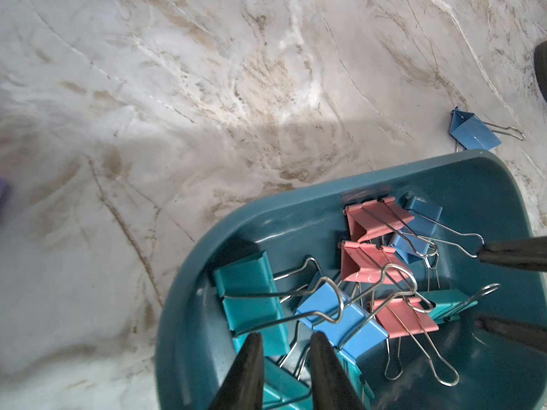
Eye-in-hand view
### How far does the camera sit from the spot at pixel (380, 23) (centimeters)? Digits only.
22.6

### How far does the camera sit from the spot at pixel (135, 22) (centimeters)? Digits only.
14.5

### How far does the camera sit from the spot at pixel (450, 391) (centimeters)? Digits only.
16.4

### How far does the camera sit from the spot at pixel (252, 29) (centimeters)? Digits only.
17.3

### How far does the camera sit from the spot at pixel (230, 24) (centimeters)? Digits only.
16.7

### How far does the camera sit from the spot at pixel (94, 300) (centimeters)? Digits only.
11.9

